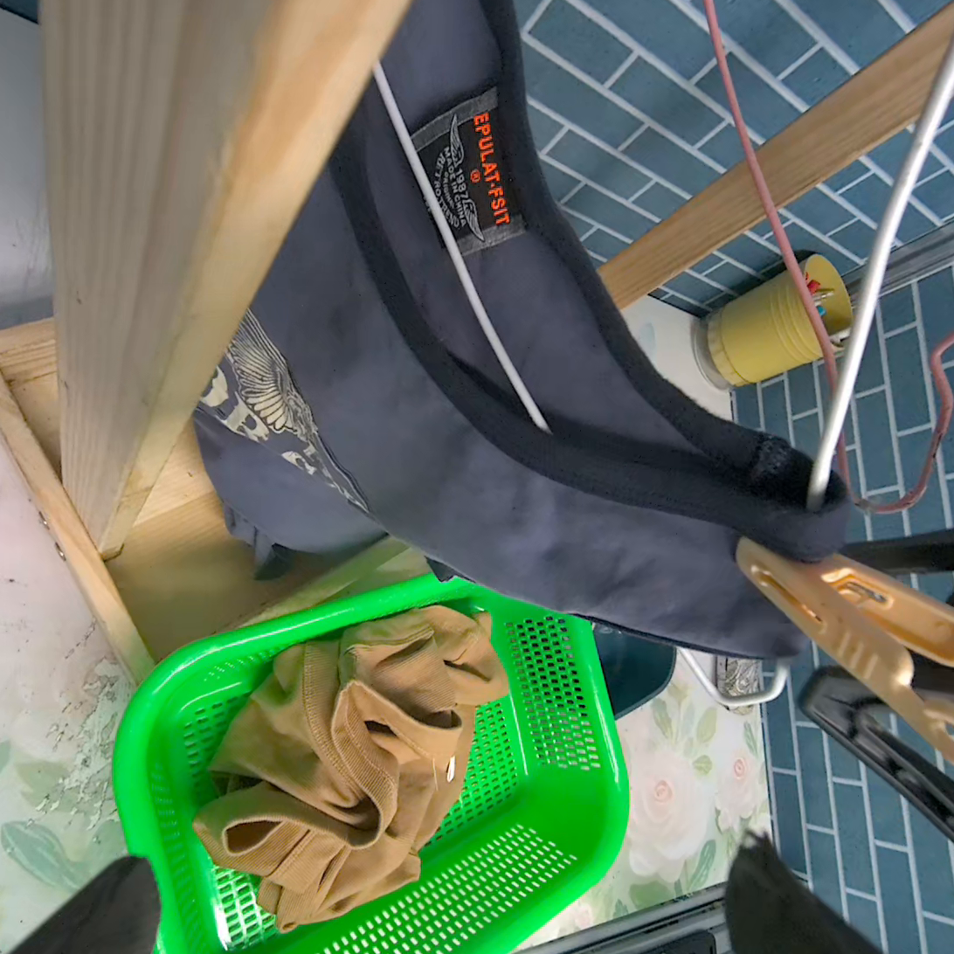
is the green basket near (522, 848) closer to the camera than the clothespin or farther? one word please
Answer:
farther
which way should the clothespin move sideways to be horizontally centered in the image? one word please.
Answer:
left
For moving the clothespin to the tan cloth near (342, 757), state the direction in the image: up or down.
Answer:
down
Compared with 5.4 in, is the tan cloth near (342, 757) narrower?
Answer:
no
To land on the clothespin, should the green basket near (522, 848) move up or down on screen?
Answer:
up
